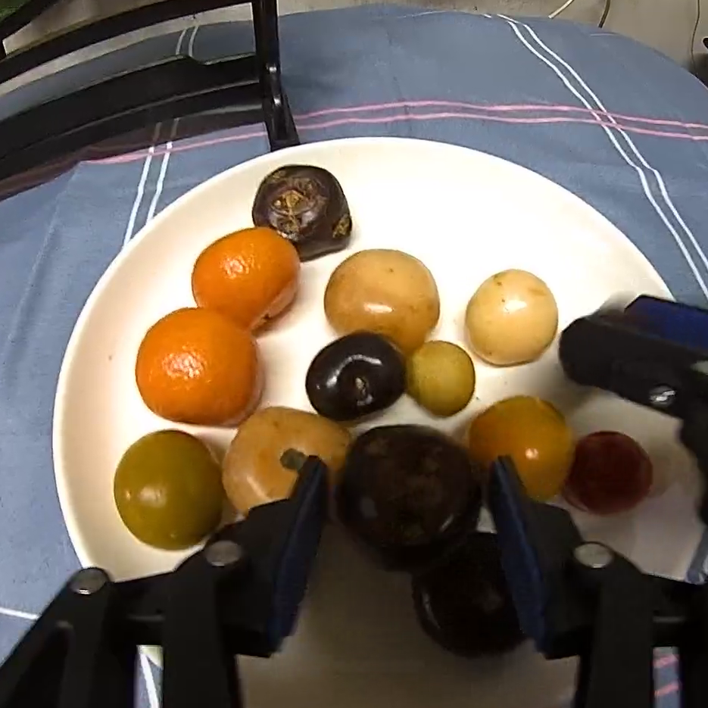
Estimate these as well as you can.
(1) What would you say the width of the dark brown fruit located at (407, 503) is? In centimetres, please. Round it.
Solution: 4 cm
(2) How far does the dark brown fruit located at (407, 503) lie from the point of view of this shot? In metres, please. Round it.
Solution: 0.11 m
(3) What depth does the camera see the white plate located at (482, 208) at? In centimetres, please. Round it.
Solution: 22 cm
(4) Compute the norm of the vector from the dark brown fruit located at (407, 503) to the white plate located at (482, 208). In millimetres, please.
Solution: 158 mm
